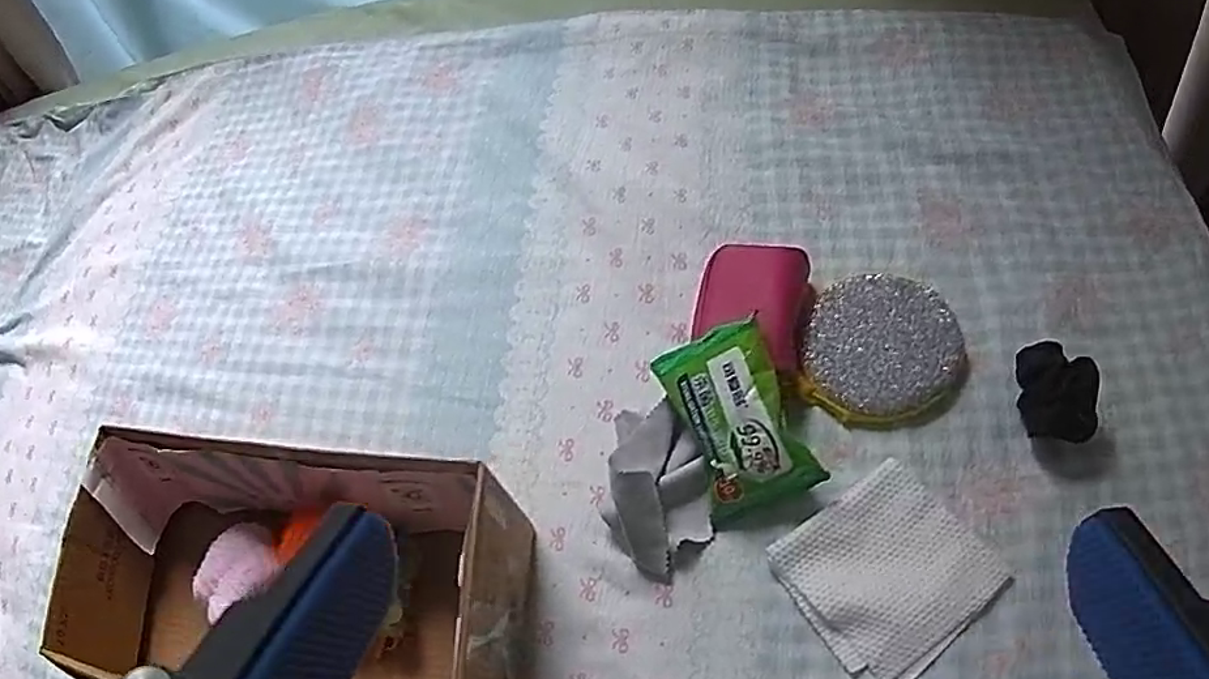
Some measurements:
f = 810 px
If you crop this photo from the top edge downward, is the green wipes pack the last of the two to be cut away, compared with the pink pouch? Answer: yes
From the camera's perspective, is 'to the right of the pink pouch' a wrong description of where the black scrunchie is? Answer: no
